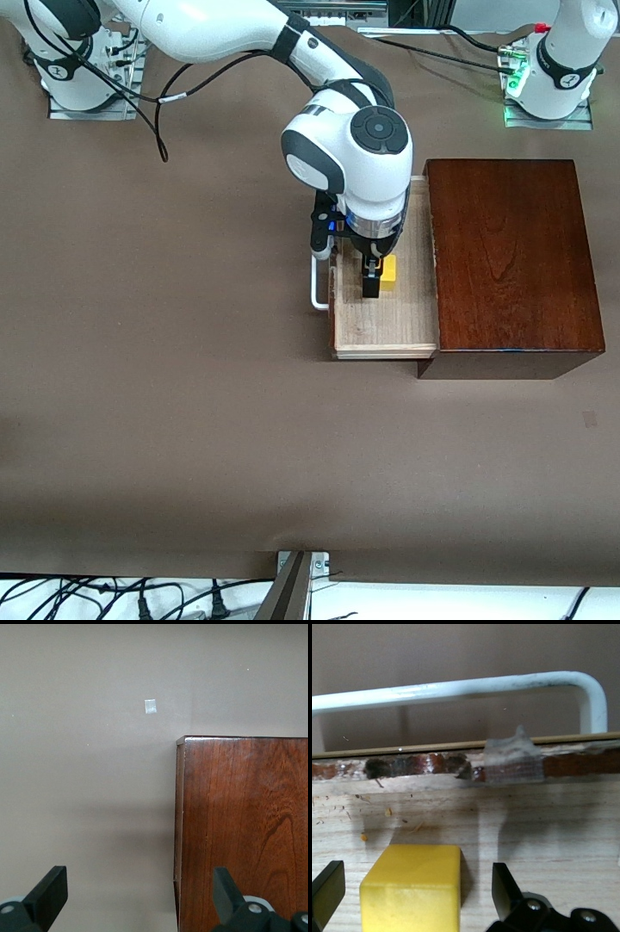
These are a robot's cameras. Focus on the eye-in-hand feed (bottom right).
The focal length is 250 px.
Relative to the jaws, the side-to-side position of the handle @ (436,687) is 10 mm to the right.
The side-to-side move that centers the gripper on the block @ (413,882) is 2 mm to the left.
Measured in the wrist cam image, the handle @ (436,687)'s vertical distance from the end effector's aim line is 108 mm up.
